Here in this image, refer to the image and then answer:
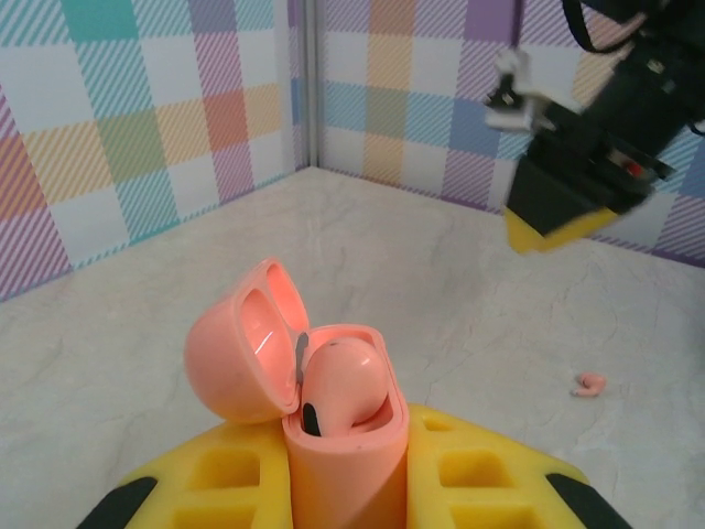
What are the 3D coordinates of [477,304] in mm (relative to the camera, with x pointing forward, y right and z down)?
(503, 153, 45)

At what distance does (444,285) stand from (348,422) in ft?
1.571

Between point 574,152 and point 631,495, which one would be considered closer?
point 574,152

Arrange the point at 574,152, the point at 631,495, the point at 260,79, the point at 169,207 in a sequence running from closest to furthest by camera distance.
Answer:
the point at 574,152 < the point at 631,495 < the point at 169,207 < the point at 260,79

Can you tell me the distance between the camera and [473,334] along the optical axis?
45.8 centimetres

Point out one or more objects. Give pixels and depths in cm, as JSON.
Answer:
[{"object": "salmon-orange charging case", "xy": [344, 452], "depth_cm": 6.2}, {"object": "lid", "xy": [236, 345], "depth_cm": 6.1}]

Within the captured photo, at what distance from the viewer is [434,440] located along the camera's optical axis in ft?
0.229

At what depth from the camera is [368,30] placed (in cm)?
76.0

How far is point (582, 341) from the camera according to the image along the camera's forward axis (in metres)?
0.450

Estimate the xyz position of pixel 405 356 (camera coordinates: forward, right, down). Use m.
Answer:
(0.429, 0.059, 0.090)

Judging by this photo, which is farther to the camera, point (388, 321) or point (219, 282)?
point (219, 282)

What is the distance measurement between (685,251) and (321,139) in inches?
26.20

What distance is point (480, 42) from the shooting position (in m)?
0.669

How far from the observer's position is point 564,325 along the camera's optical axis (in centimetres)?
47.1

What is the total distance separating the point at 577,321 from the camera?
0.479m

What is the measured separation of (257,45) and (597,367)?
695 mm

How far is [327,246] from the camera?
61.4 cm

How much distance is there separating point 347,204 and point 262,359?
674 millimetres
